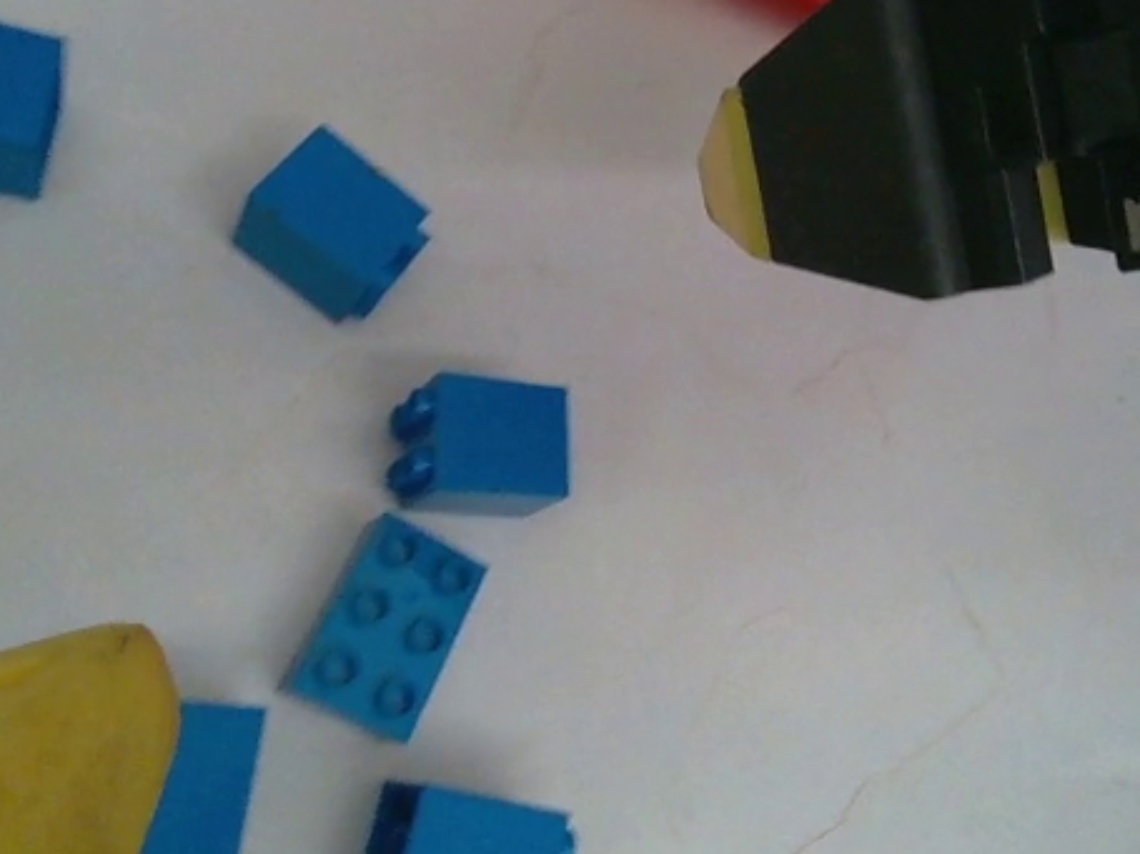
Is the blue brick @ x=374, y=657 narrow enough for the jaws at an opening of 50mm? Yes or no?
Yes
Is the blue lego @ x=324, y=221 over 20mm wide? Yes or no?
Yes
I need the image direction: is the blue brick @ x=374, y=657 up or down from the blue lego @ x=324, y=221 in this shot?
Down
To be horizontally centred in the wrist-camera photo, does the blue lego @ x=324, y=221 need to move right or left?
Right
